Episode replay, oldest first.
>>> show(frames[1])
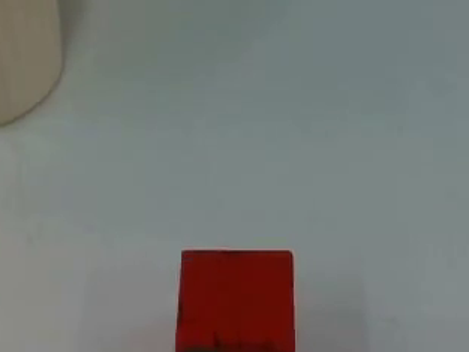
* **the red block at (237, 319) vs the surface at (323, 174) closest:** the red block at (237, 319)
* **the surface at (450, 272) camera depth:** 45 centimeters
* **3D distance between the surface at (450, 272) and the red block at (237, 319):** 13 centimeters
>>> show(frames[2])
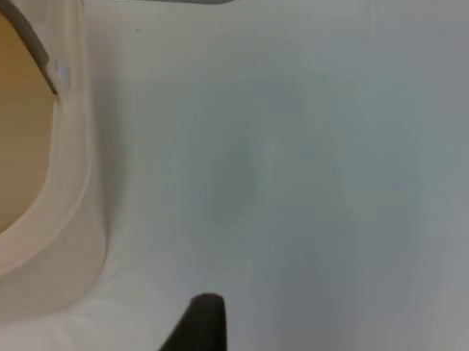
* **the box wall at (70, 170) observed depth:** 35 centimeters
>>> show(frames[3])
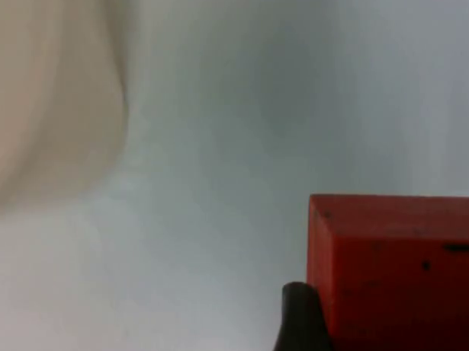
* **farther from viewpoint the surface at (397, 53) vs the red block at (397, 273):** the surface at (397, 53)
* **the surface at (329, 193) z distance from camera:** 26 centimeters
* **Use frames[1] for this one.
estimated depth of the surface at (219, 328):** 38 centimeters
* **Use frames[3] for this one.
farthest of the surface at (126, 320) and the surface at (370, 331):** the surface at (126, 320)
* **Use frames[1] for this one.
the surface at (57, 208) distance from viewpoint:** 48 centimeters
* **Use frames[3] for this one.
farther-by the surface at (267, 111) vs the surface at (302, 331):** 17 centimeters
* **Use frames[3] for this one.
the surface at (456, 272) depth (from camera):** 9 centimeters
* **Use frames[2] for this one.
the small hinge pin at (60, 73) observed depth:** 37 centimeters
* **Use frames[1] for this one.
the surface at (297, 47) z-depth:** 56 centimeters
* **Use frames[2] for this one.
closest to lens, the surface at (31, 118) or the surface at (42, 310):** the surface at (42, 310)
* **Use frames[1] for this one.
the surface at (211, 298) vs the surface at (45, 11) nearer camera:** the surface at (211, 298)
